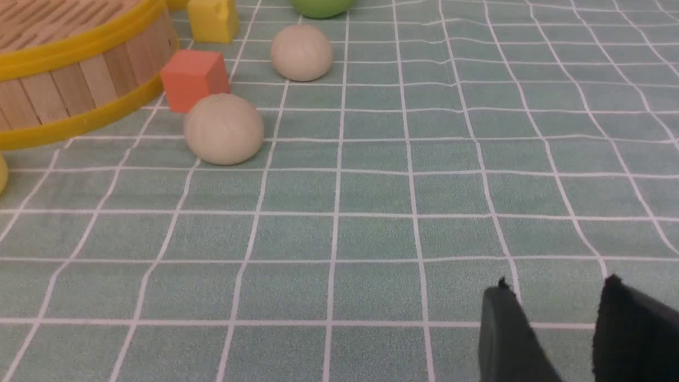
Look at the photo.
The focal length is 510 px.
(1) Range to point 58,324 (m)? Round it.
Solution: I'd estimate 0.26 m.
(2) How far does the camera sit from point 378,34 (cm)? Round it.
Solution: I'd say 50 cm.
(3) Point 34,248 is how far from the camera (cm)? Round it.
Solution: About 30 cm from the camera.
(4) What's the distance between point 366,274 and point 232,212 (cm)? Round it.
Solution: I'd say 10 cm.
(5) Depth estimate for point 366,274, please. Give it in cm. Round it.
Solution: Around 27 cm.
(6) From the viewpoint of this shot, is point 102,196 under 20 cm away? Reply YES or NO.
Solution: NO.
